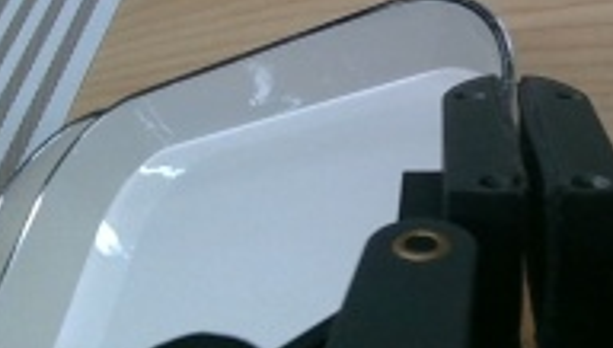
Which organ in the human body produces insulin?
The pancreas
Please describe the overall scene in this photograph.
A container with a clear, glossy rim and a white interior rests on a light brown surface with a wood grain. Black gripper parts extend into the view from the lower right, with one jaw on each side of the container's rim. A grey and white striped area is visible in the upper left corner.
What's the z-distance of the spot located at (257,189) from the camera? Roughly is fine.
8 inches
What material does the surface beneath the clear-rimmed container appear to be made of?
Wood, or a wood-look material
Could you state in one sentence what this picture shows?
The picture shows a black gripper positioned at the edge of a transparent-rimmed container with a white interior, on a wood-grained surface.
